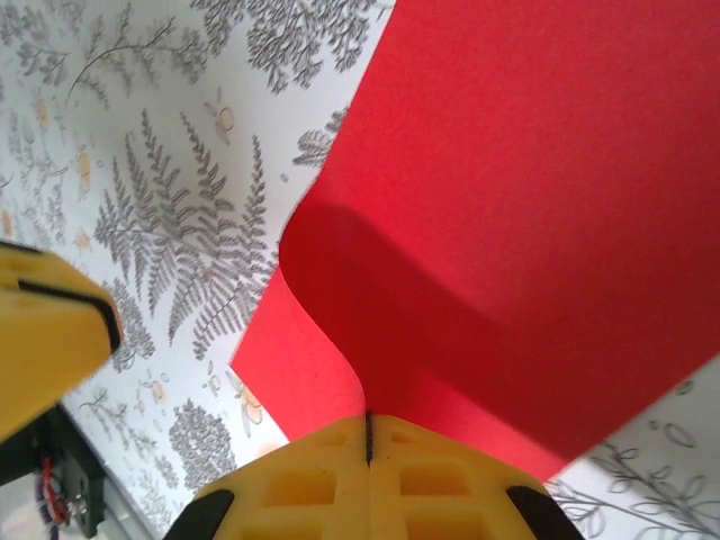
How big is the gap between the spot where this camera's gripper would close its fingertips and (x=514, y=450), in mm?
36

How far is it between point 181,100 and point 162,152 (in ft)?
0.083

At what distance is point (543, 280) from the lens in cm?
9.2

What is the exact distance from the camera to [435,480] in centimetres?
7.2

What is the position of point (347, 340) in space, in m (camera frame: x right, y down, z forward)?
(-0.005, 0.021, 0.130)

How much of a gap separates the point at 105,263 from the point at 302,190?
0.515ft

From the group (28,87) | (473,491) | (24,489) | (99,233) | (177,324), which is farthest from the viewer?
(24,489)

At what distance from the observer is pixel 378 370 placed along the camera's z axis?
0.125 m

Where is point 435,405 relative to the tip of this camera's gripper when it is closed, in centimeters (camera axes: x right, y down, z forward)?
(1.8, 0.0, 2.1)

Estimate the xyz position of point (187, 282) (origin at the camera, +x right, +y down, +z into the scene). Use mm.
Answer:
(-73, 6, 182)

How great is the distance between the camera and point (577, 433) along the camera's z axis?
0.304 ft

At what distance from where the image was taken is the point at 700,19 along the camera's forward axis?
69 mm

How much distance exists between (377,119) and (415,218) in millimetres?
27

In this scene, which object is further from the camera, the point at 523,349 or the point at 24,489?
the point at 24,489

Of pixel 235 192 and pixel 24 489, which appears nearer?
pixel 235 192

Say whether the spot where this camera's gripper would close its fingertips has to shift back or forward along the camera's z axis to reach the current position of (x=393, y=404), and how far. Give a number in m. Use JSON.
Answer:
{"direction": "forward", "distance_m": 0.030}

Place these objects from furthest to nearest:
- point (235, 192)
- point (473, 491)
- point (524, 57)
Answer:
point (235, 192) → point (524, 57) → point (473, 491)

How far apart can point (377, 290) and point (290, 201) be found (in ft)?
0.132

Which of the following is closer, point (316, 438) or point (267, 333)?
point (316, 438)

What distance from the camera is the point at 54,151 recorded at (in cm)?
24.8

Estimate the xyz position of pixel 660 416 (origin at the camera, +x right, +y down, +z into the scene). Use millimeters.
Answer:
(57, 28, 83)

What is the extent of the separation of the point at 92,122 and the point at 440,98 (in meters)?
0.189

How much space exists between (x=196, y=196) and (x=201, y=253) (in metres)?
0.022

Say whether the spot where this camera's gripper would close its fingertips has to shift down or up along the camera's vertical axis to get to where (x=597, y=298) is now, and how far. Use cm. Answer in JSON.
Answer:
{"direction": "up", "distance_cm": 3.0}

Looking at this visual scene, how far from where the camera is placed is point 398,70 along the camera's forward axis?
0.341ft

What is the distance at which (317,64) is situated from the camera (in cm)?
11.9

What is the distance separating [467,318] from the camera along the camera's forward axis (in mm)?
104
